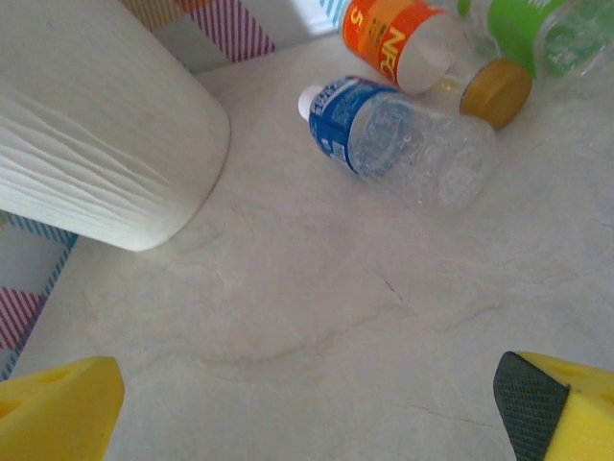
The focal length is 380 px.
1. How far would I have to move to get from the surface at <40, 437> to the brown cap seen at <497, 91> in a straight line? Use a full sentence.
In the real scene, the surface at <40, 437> and the brown cap seen at <497, 91> are separated by 254 mm, point to point.
2. Which is the far one, the surface at <278, 100> or the brown cap seen at <497, 91>? Use a full sentence.
Of the surface at <278, 100> and the brown cap seen at <497, 91>, the camera is farther from the surface at <278, 100>.
3. Looking at this photo, what's the depth of the blue bottle seen at <384, 134>? Use a full sentence.
From the lens, the blue bottle seen at <384, 134> is about 240 mm away.
4. distance from camera to the surface at <280, 232>? Use a full sentence.
The surface at <280, 232> appears at a camera distance of 332 mm.
5. From where this photo was taken, how far away is the surface at <554, 117>? Use a full sentence.
The distance between the lens and the surface at <554, 117> is 234 mm.
